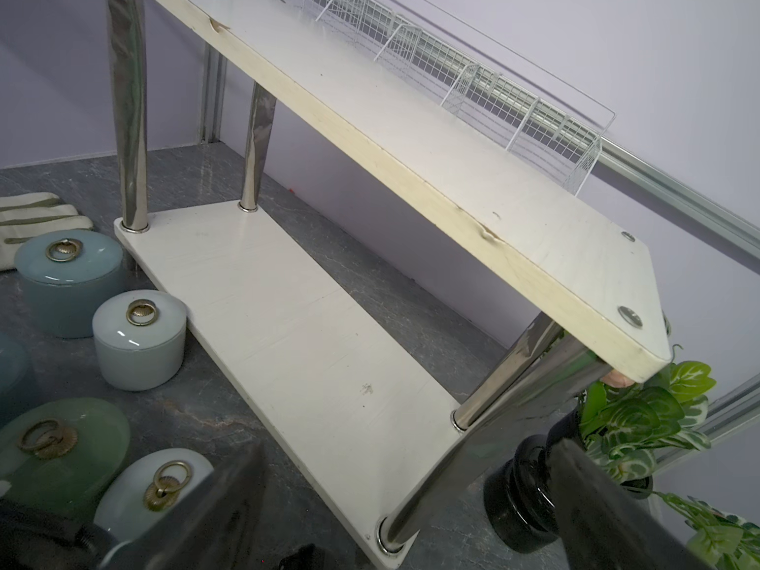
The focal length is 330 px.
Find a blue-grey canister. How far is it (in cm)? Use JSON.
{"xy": [68, 263], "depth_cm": 33.6}
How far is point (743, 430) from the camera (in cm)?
56.3
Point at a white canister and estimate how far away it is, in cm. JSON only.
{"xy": [141, 318], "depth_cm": 33.2}
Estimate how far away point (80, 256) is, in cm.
34.6
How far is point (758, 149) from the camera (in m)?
0.431
